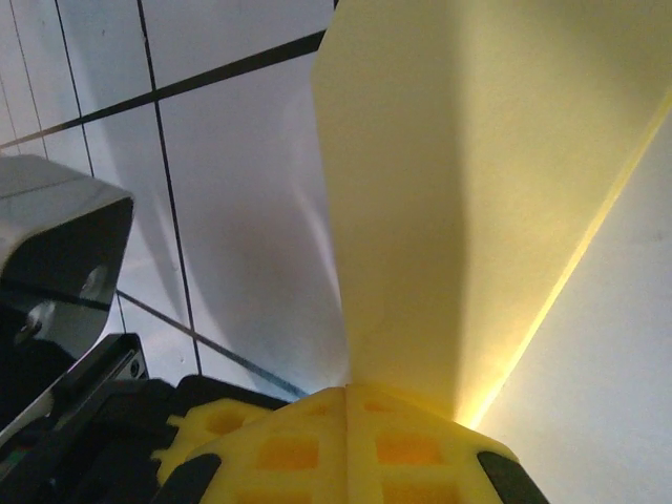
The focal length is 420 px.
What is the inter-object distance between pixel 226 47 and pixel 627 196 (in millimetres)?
109

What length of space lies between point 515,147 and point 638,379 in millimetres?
43

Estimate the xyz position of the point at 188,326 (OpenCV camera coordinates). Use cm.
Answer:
(-6.6, 3.1, 18.6)

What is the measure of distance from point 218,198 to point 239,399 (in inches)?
2.62

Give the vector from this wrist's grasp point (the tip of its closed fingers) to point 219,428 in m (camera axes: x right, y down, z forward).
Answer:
(-0.031, 0.009, 0.011)

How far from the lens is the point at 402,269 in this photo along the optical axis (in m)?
0.069

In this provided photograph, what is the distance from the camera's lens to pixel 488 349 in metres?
0.065

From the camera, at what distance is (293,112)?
10.6 centimetres

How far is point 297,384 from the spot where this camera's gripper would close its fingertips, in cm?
4.4

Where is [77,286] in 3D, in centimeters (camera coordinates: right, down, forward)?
(-5.8, 0.7, 9.2)

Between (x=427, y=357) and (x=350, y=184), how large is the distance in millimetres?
34

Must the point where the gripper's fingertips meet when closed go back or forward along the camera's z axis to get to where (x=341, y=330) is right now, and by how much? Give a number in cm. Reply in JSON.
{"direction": "forward", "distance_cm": 1.9}

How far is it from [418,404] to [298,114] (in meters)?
0.074

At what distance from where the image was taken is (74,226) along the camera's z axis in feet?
0.258

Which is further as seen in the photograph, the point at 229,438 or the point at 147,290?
the point at 147,290

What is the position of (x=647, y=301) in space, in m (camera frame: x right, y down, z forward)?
(0.047, 0.007, 0.062)

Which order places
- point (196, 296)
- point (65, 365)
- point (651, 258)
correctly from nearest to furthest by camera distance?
point (651, 258)
point (65, 365)
point (196, 296)

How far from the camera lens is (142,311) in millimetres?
228

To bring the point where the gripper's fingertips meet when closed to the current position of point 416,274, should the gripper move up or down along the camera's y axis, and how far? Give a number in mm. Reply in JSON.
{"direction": "up", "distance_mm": 31}

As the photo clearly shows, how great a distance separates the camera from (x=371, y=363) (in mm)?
83

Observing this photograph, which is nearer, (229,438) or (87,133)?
(229,438)

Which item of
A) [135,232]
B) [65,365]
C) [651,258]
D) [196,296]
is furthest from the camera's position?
[135,232]

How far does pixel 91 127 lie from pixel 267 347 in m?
0.165

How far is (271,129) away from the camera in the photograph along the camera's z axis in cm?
11.4

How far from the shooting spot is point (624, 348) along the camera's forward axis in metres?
0.065

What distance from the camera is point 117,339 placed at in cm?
14.4

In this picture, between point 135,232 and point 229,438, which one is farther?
point 135,232
